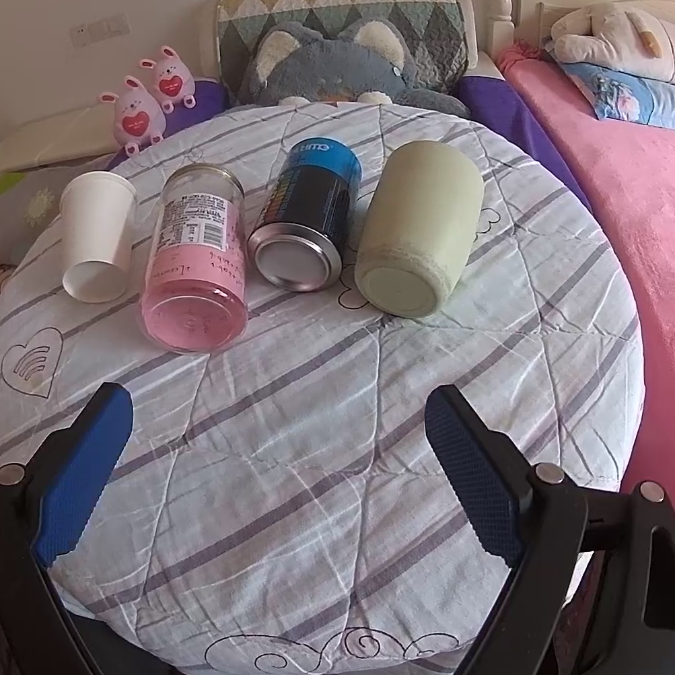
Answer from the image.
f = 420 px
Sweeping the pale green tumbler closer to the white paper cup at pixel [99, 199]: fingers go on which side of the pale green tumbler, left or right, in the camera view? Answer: Right
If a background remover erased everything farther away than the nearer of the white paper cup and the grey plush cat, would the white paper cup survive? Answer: Yes
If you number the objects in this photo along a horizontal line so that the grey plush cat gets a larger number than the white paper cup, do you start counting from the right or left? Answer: Left
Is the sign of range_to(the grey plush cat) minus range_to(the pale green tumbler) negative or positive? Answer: Positive
